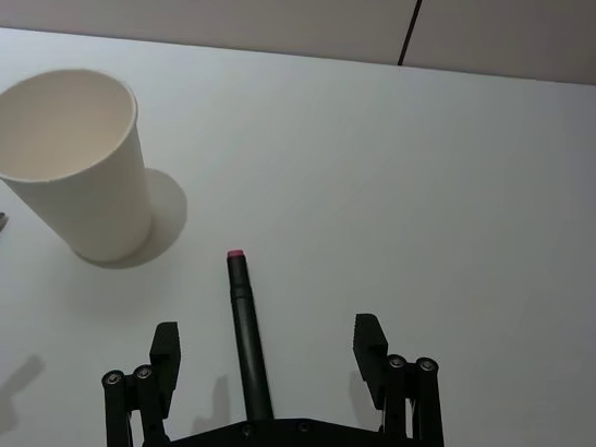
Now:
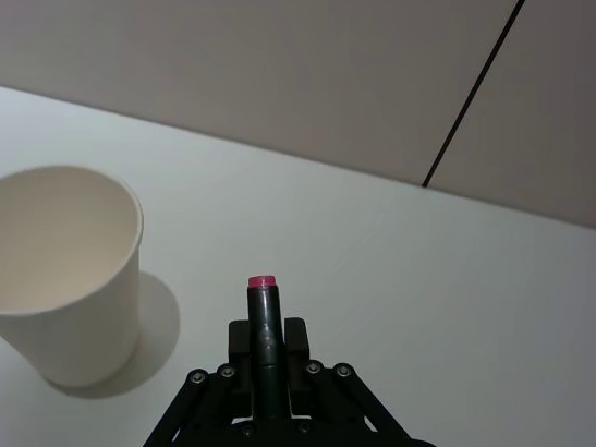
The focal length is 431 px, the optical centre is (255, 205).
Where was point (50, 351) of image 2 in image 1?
[78, 221]
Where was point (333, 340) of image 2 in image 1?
[320, 208]
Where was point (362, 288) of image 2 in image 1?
[344, 164]
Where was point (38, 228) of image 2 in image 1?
[52, 131]
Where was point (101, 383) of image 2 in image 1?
[127, 258]
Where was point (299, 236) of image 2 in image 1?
[285, 126]
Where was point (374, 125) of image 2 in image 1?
[346, 15]
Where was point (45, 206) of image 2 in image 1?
[54, 111]
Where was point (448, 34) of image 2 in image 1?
out of view
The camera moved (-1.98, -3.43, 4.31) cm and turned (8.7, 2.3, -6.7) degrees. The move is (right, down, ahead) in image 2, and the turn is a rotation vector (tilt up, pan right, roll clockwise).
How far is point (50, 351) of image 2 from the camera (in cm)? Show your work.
In image 1: (78, 221)
Lens distortion: small
Without the rotation = (78, 221) rotated by (-8.7, -2.3, 6.7) degrees = (50, 265)
Shift in y = 265 - 351 = -86 px
Pixels from centre = 265 - 205 = 60 px
Depth = (focal length * move down - pixels from centre * move ahead) / shift = (431 * (-3.43) - 60 * 4.31) / (-86) = (-1478.33 - 258.6) / (-86) = -1736.93 / (-86) = 20.2 cm
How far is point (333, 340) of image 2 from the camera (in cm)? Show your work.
In image 1: (320, 208)
Lens distortion: small
Without the rotation = (320, 208) rotated by (-8.7, -2.3, 6.7) degrees = (299, 280)
Shift in y = 280 - 340 = -60 px
Pixels from centre = 280 - 205 = 75 px
Depth = (focal length * move down - pixels from centre * move ahead) / shift = (431 * (-3.43) - 75 * 4.31) / (-60) = (-1478.33 - 323.25) / (-60) = -1801.58 / (-60) = 30.0 cm
